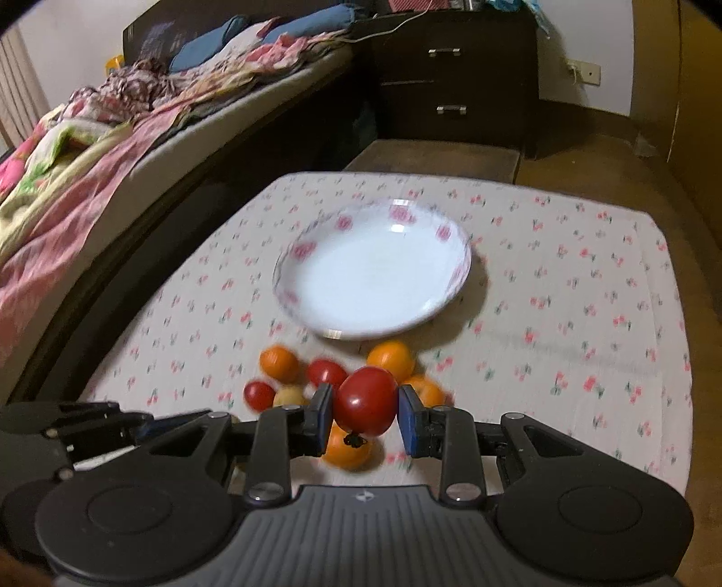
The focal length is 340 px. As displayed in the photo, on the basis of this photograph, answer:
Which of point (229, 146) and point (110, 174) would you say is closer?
point (110, 174)

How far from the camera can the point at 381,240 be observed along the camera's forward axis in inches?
13.97

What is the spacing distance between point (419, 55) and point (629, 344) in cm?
98.1

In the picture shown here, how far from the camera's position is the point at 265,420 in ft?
0.286

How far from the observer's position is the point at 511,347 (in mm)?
249

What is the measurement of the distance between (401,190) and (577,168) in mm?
855

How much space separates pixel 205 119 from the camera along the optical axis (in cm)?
45.9

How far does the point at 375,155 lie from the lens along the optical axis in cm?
54.6

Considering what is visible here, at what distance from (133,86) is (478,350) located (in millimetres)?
1333

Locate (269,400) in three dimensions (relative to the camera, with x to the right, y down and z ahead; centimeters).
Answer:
(-7.3, 6.8, 24.7)

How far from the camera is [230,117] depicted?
0.492 m

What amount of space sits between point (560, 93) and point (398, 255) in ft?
4.227

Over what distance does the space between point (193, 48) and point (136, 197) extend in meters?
1.223

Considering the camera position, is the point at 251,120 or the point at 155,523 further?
the point at 251,120

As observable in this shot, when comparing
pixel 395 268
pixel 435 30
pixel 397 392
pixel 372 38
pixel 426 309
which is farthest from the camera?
pixel 372 38

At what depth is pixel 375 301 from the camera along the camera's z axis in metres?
0.304

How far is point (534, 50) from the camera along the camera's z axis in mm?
636

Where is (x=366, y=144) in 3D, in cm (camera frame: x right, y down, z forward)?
(1.1, -55.2, 100.9)

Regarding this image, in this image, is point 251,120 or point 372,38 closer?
point 251,120

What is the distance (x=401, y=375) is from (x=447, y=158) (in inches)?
15.92

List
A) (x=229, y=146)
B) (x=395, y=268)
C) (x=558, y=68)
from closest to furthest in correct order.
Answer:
1. (x=395, y=268)
2. (x=229, y=146)
3. (x=558, y=68)

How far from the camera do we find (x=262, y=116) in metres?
0.576

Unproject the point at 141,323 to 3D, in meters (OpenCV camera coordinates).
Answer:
(-0.284, 0.014, 0.362)
